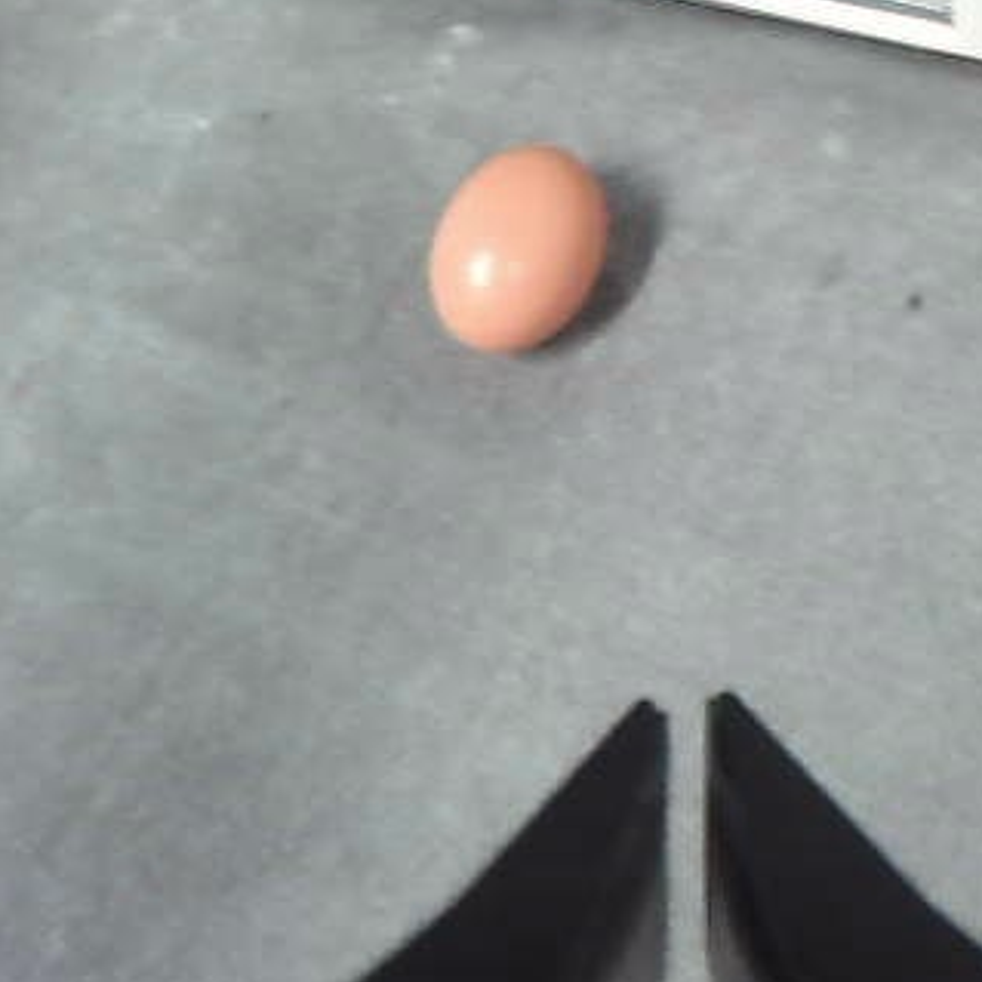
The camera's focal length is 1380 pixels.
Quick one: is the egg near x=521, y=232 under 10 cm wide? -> Yes
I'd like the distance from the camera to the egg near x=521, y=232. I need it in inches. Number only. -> 13.8
